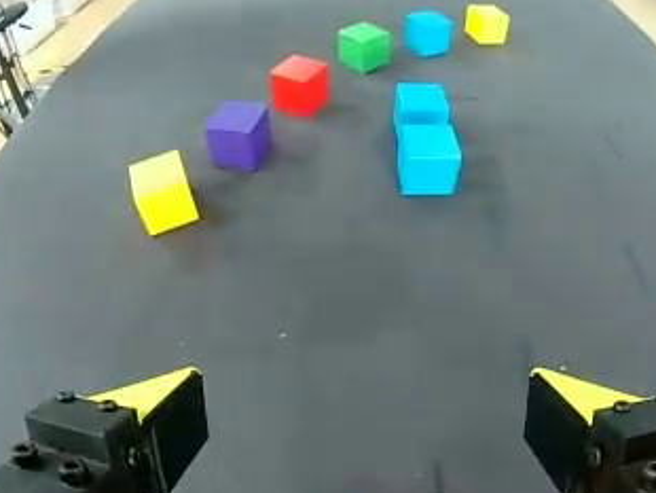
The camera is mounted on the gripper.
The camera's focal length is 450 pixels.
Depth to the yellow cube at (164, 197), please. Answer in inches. That's 8.4 in.
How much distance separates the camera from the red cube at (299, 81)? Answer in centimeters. That's 28.1 cm.
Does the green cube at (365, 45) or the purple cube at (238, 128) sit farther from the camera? It would be the green cube.
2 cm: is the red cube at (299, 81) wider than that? yes
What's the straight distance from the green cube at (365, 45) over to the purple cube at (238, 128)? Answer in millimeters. Looks like 138 mm.
